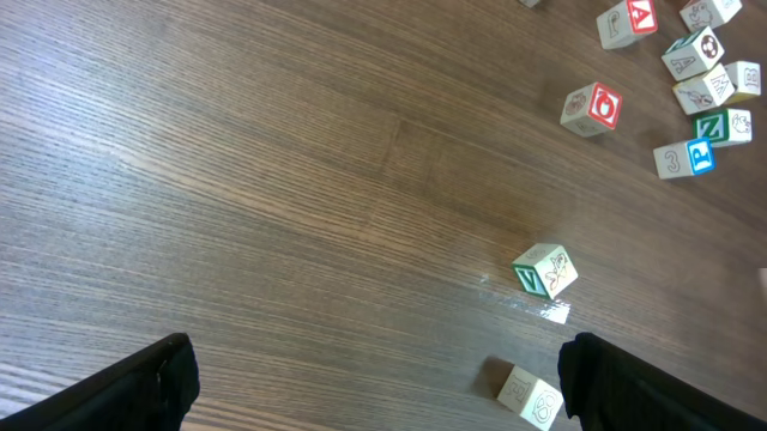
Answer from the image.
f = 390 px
forward distance from the fingertips along the gripper's pointing direction to the circle at pixel x=710, y=47: 31cm
the circle at pixel x=710, y=47 lateral side relative to the gripper: right
